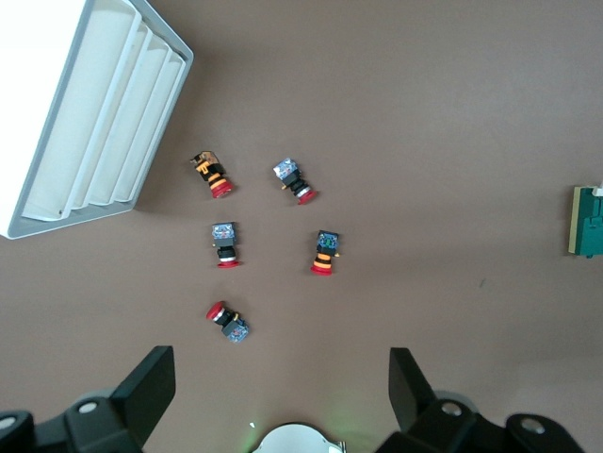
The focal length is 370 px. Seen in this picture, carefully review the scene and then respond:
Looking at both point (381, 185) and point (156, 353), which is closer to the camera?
point (156, 353)

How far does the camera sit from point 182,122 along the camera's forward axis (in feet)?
2.033

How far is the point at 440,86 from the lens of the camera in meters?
0.618

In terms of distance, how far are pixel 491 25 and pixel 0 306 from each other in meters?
0.997

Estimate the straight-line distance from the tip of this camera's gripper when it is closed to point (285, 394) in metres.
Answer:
0.603

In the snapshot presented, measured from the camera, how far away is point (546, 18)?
60.4 centimetres

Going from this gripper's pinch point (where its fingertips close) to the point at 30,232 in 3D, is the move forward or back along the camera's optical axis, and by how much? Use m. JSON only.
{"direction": "forward", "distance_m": 0.229}

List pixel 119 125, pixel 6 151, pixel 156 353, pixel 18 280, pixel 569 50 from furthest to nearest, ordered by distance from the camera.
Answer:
pixel 18 280 > pixel 569 50 > pixel 119 125 > pixel 6 151 > pixel 156 353

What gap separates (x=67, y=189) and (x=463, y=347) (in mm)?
701

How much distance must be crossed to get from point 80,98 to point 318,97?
361 millimetres

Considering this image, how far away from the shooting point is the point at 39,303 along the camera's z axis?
668 mm

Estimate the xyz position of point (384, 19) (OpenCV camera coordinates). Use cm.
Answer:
(13.3, -34.8, 59.8)

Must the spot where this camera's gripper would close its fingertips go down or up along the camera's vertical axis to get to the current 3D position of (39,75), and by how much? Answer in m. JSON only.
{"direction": "up", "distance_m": 0.208}

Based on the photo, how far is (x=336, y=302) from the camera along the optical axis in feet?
2.229

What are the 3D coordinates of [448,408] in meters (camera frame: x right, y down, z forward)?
(0.042, 0.052, 0.106)

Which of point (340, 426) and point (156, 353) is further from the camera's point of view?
point (340, 426)

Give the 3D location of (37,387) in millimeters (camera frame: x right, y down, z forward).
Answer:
(-513, 301, 695)

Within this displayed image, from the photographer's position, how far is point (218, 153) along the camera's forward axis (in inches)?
24.81

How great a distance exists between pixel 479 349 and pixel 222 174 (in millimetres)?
584

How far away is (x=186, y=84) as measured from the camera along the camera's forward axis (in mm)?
610

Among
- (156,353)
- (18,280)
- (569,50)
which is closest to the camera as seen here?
(156,353)

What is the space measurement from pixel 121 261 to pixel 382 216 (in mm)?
480

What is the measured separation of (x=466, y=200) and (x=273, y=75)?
15.80 inches

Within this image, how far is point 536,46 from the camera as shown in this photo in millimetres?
611

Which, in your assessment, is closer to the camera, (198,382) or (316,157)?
(316,157)

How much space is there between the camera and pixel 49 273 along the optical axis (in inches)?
25.94

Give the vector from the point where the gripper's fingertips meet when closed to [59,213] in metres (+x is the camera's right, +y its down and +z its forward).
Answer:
(-0.278, -0.082, 0.262)
